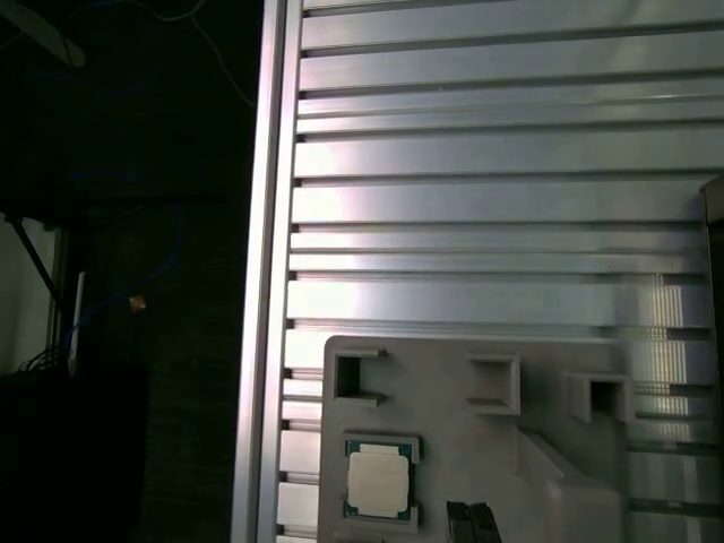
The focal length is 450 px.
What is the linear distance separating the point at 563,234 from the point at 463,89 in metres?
0.14

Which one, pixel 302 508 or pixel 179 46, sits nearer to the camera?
pixel 302 508

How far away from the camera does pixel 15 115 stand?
1385mm

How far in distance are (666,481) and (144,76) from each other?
158.3 centimetres

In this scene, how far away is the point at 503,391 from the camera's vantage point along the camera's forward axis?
33.7cm

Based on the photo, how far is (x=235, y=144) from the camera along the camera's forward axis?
1.35 metres

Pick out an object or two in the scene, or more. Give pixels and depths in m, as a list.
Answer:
- grey fixture plate [453, 454]: 0.336 m
- cpu [379, 481]: 0.332 m

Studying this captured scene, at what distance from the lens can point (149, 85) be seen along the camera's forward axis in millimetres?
1367

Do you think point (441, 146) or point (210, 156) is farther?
point (210, 156)

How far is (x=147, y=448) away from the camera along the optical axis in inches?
49.68

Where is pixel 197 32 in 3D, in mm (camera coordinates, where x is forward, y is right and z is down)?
(1375, -518, -762)

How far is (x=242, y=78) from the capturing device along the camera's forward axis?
1.36m

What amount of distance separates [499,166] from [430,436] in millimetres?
213

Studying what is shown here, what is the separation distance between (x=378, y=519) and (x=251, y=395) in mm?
132

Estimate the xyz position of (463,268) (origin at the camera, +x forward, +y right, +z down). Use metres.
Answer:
(0.344, 0.076, -0.007)

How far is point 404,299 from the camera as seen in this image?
1.127 feet

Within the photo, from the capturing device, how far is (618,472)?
1.064 ft

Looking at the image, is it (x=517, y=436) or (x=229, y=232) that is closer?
(x=517, y=436)
